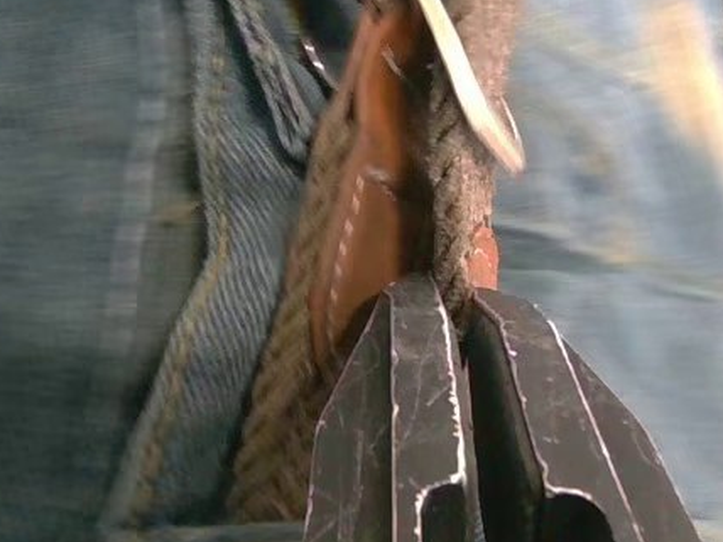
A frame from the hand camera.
* **distance camera to the buckle at (433, 26):** 3.7 in.
* **the braided belt at (448, 186) depth estimate:** 3.8 in.
* **direct distance the braided belt at (448, 186)–the buckle at (433, 26):** 0.9 in.
* **Distance (the spot at (161, 0), the spot at (406, 203)):** 2.0 in.
* **the spot at (181, 480) camera range:** 3.8 in.
* **estimated depth of the spot at (161, 0):** 4.1 in.
